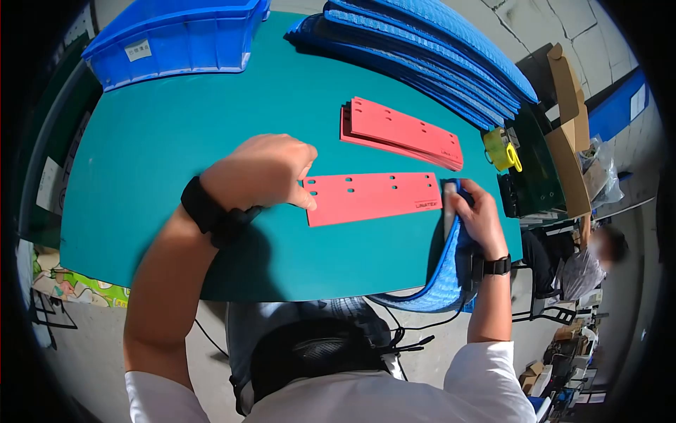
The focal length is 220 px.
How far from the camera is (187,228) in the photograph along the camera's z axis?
127 millimetres

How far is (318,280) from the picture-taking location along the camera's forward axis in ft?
0.81

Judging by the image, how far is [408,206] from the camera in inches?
12.15

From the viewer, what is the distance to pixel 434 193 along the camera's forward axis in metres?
0.33

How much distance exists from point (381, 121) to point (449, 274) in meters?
0.25

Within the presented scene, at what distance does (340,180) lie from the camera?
28.2cm

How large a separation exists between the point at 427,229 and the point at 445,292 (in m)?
0.11

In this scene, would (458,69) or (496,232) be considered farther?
(458,69)

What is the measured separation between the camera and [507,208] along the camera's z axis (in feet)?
1.40

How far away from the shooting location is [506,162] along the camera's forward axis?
40.1 centimetres

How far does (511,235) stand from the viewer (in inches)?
16.57

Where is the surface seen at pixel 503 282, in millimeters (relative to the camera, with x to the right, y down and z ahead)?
(246, 106, 254)

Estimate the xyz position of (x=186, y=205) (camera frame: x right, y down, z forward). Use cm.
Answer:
(-11.9, -0.6, 13.3)

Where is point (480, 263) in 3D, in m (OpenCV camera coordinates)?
(0.201, 0.073, 0.267)

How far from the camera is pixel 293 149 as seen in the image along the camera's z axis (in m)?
0.19

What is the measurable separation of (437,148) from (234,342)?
51.9 cm

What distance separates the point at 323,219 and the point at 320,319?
25.1 cm

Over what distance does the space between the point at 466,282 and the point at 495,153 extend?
0.34 metres

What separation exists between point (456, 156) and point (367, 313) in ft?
1.21
